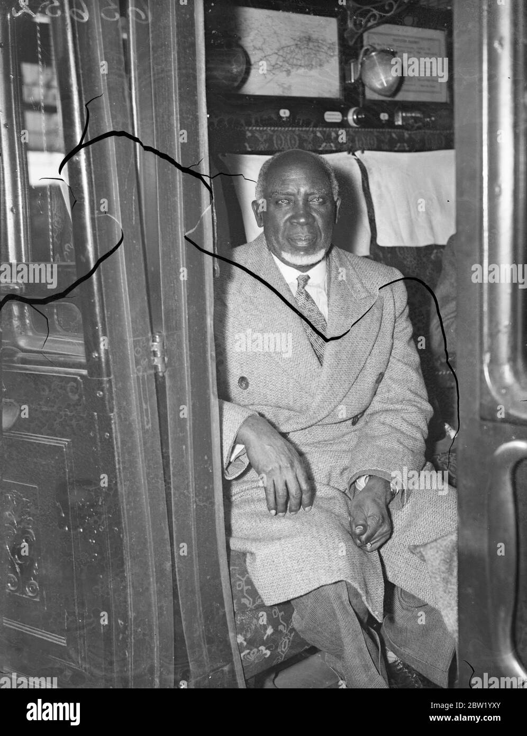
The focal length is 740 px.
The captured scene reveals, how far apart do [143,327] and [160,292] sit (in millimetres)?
82

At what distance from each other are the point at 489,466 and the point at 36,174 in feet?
3.62

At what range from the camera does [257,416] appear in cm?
157

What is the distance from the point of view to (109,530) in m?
1.56

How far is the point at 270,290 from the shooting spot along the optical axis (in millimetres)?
1559

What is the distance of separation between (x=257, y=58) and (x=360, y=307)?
1.89 ft

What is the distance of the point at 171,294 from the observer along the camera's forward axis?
1521 mm

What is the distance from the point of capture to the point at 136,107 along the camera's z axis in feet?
4.83

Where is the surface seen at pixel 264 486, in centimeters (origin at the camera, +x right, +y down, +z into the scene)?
(0, 25, 156)

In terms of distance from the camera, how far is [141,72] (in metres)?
1.46

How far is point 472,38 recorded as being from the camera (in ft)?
4.71

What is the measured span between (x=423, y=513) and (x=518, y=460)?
0.25 m

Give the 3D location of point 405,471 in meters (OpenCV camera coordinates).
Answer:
(0.31, 0.23, 1.63)

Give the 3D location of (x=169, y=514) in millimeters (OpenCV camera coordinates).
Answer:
(-199, 309, 1560)

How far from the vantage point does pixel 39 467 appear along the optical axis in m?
1.64

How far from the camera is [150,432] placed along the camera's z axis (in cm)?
154

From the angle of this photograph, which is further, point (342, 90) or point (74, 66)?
point (342, 90)

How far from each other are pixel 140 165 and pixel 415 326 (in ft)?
2.22

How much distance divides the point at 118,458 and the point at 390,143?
987 millimetres
